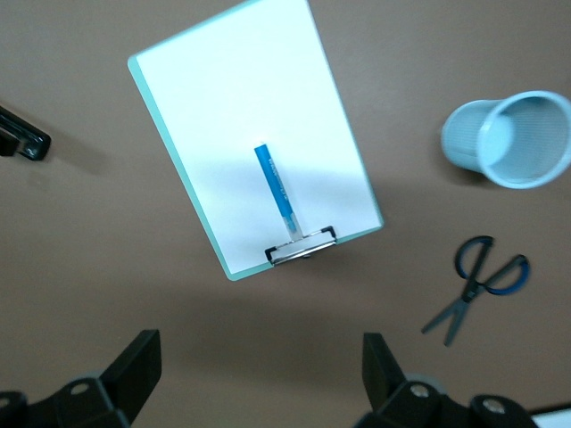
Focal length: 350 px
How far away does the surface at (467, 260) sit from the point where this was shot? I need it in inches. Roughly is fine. 18
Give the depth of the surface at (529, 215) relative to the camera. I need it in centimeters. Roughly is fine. 43
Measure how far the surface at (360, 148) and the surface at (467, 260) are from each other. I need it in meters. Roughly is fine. 0.21
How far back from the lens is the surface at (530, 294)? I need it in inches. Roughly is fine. 18
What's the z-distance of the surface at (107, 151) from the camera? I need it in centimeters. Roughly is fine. 44
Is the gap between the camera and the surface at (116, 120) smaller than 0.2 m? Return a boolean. False
